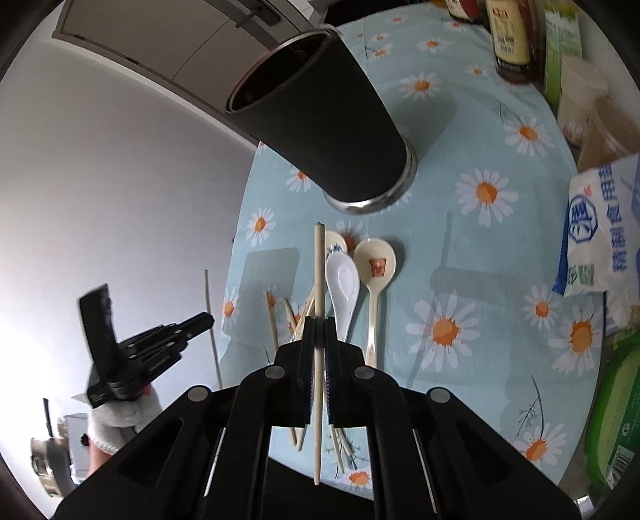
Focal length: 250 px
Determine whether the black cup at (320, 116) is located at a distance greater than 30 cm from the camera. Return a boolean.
false

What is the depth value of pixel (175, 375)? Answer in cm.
~119.9 cm

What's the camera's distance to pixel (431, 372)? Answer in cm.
~18.1 cm

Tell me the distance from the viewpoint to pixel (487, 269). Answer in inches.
~6.8 in

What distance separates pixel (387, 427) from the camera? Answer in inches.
~2.1 in

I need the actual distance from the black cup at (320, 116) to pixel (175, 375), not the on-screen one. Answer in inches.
~61.4 in

